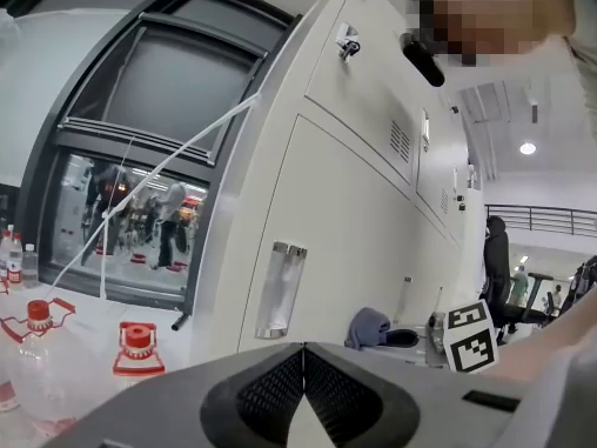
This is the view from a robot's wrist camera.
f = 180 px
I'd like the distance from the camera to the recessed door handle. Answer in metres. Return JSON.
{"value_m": 0.183}

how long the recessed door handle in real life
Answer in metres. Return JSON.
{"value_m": 0.107}

